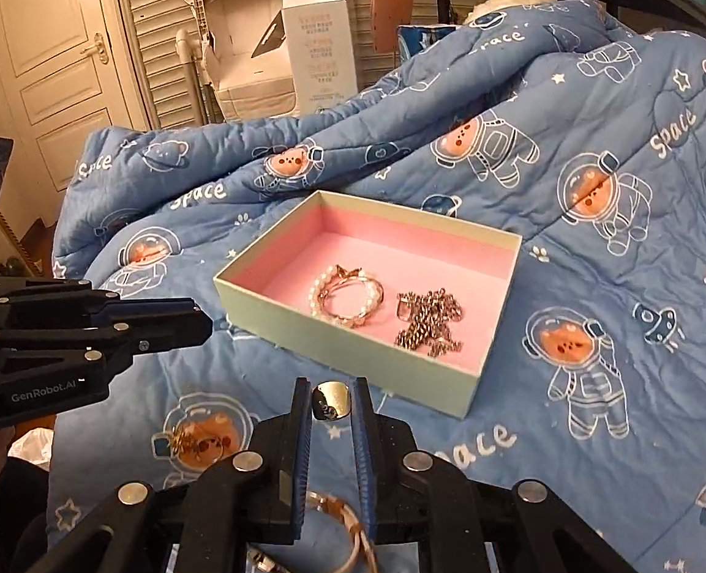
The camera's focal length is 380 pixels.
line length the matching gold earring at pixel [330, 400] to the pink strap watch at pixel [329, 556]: 115 millimeters
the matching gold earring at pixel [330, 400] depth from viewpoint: 119 millimeters
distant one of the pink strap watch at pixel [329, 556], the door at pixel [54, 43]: the door
